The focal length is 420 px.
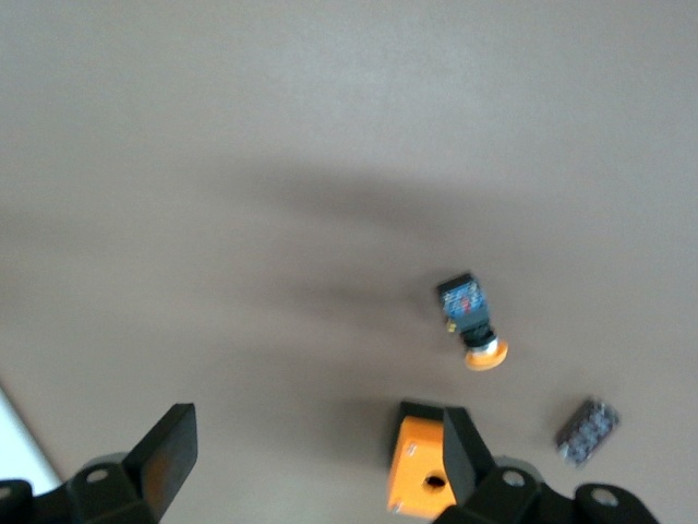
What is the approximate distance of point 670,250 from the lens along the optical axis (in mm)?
364

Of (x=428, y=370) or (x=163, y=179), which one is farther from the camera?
(x=428, y=370)

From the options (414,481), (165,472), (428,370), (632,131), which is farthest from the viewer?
(428,370)

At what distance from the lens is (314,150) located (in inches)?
14.04

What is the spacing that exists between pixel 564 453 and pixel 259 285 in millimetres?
339

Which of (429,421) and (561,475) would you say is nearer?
(429,421)

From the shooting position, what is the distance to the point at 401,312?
1.302 feet

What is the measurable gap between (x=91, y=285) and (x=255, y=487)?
280 mm

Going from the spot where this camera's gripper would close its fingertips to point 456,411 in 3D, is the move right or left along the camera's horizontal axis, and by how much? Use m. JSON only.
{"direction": "right", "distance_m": 0.045}

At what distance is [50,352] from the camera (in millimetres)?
434

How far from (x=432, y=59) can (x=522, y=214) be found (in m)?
0.149

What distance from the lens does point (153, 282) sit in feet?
1.320

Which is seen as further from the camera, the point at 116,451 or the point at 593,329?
the point at 116,451

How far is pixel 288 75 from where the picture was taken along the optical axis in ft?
1.116

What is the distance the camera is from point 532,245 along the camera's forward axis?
1.214ft

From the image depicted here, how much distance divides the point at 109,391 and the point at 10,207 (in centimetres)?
20.4

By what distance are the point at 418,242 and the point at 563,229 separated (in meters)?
0.125

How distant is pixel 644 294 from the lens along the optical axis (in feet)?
1.236

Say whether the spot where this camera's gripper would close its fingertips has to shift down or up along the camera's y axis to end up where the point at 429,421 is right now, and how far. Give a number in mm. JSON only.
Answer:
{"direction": "down", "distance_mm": 90}

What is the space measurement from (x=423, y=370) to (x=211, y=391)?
0.719 ft

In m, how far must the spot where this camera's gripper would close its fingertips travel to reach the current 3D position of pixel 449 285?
0.235

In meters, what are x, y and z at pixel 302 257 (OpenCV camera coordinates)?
(-0.045, -0.006, 0.386)

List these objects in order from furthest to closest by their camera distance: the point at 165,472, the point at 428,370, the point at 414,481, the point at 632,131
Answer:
1. the point at 428,370
2. the point at 414,481
3. the point at 632,131
4. the point at 165,472

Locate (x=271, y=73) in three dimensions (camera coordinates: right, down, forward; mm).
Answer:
(-65, -154, 340)

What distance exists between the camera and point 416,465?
37.2cm

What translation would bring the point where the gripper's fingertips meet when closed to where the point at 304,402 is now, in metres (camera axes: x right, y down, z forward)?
(-0.037, 0.082, 0.269)

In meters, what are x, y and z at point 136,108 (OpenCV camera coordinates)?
(-0.182, -0.131, 0.355)
